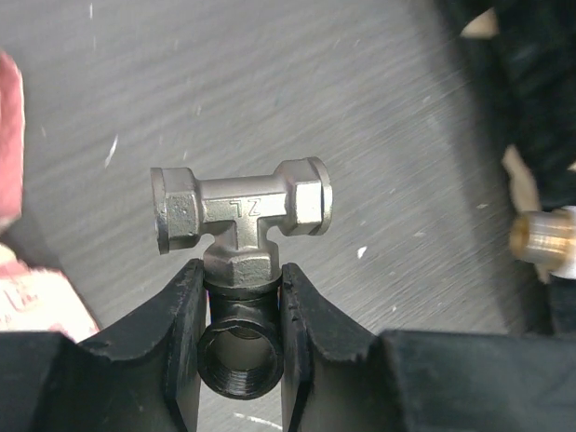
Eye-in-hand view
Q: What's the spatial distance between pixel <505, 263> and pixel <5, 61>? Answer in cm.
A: Roughly 48.8 cm.
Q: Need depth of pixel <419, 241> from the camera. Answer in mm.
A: 405 mm, roughly.
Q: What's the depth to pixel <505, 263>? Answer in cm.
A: 43.4 cm.
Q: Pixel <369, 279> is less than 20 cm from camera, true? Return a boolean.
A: False
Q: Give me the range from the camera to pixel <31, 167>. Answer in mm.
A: Around 304 mm.
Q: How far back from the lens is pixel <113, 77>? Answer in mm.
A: Approximately 330 mm.
